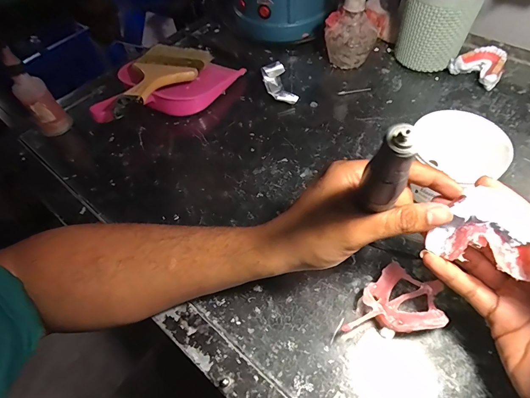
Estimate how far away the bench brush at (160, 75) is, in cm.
45.7
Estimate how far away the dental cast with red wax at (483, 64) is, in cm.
46.2
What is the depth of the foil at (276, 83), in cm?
46.9
